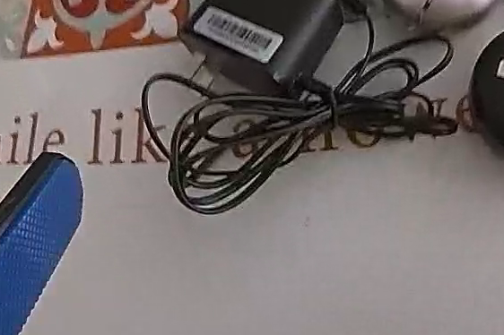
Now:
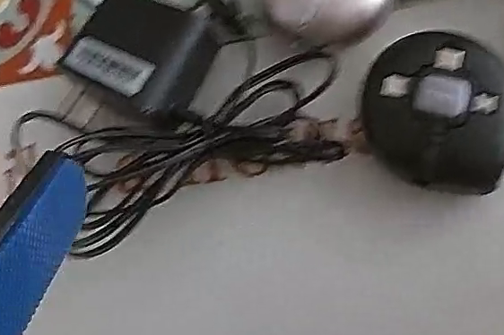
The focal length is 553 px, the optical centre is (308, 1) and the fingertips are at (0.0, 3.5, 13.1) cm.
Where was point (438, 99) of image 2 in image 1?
out of view
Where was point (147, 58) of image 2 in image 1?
[275, 30]
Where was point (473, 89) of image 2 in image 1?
out of view
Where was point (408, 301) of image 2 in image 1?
[501, 270]
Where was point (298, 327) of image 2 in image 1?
[398, 290]
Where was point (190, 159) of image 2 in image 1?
[313, 127]
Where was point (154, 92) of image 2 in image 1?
[284, 61]
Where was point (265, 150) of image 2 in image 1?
[381, 122]
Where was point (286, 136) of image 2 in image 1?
[401, 111]
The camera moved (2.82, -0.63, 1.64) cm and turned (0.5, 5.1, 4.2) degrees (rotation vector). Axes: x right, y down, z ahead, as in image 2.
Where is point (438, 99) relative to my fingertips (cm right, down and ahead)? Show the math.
Same point in image 1: out of view, so can't triangulate
Depth by eye ~ 17.3 cm
Right of the camera = (x - centre x) * depth / focal length = (438 - 308) * 17.3 / 553 = 4.1 cm
Down from the camera = (y - centre y) * depth / focal length = (99 - 1) * 17.3 / 553 = 3.1 cm
From the fingertips = (right, down, depth) - fingertips = (4.1, 3.1, 17.3) - (0.0, 3.5, 13.1) = (4.1, -0.4, 4.2) cm
Between the fingers? no
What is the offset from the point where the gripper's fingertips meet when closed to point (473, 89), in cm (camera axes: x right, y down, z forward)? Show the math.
Same point in image 1: out of view, so can't triangulate
Depth by eye ~ 17.4 cm
Right of the camera ~ 5.4 cm
Down from the camera ~ 2.9 cm
From the fingertips = (right, down, depth) - fingertips = (5.4, 2.9, 17.4) - (0.0, 3.5, 13.1) = (5.4, -0.6, 4.3) cm
Between the fingers? no
